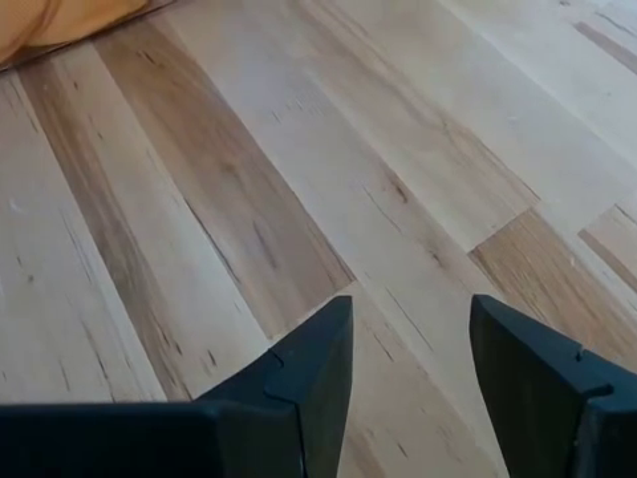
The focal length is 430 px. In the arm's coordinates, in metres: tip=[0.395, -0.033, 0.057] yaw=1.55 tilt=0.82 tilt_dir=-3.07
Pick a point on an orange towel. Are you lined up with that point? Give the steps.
Orange towel: at (84, 21)
Where the gripper would land if lowered straight down: (421, 362)
Offset right in the image ≈ -0.184 m
Offset up in the image ≈ 0.187 m
Image right, in the arm's axes = (cos(yaw), sin(yaw)) = (cos(1.55), sin(1.55)) = (0.021, 1.000)
Image up, in the arm's axes = (-sin(yaw), cos(yaw)) = (-1.000, 0.021)
Move = offset right * image right + offset up * image up = -0.184 * (0.021, 1.000) + 0.187 * (-1.000, 0.021) = (-0.191, -0.180) m
Target = tip + move = (0.395, -0.033) + (-0.191, -0.180) = (0.204, -0.213) m
Distance to move = sqrt((-0.191)^2 + (-0.180)^2) = 0.262 m
Lined up (within 0.02 m)? 0.262 >= 0.02, so no
